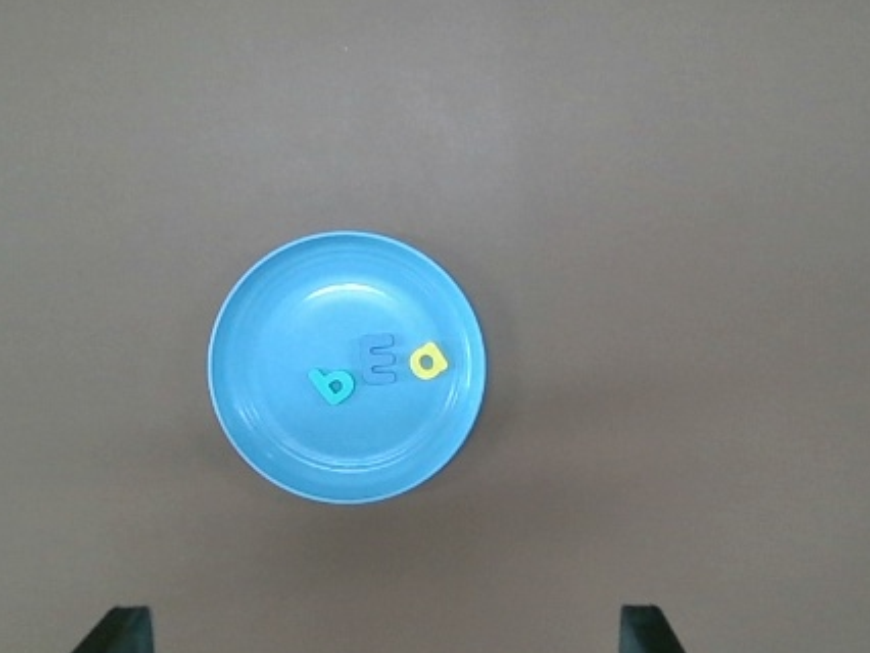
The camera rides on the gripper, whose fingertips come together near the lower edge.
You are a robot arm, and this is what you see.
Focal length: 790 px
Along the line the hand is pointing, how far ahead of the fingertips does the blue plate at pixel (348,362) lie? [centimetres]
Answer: about 42.1 cm
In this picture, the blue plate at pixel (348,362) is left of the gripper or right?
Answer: left
